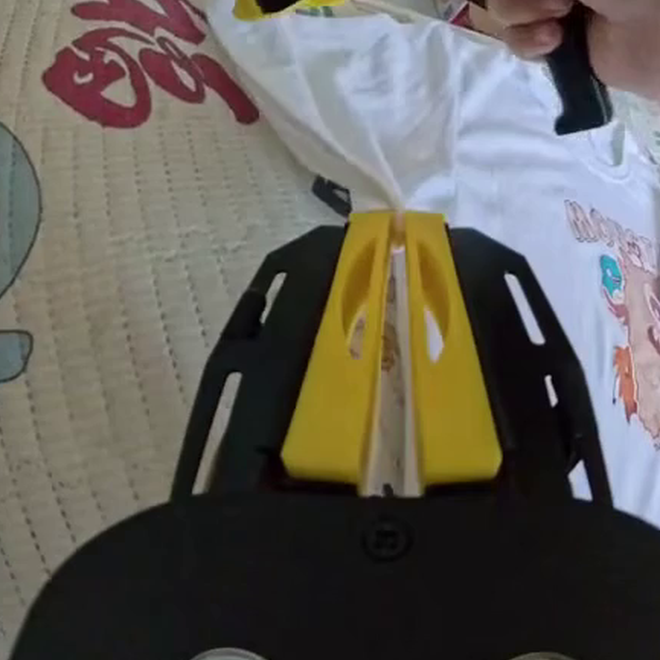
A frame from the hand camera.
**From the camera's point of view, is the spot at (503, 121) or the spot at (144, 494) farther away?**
the spot at (503, 121)

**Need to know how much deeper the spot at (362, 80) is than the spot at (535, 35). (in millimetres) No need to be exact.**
around 159 mm

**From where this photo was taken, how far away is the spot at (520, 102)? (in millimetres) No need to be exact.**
around 387 mm

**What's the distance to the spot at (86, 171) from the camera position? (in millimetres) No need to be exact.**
around 176 mm

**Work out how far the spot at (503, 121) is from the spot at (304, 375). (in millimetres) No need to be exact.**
around 384 mm

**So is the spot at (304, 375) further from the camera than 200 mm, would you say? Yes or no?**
no

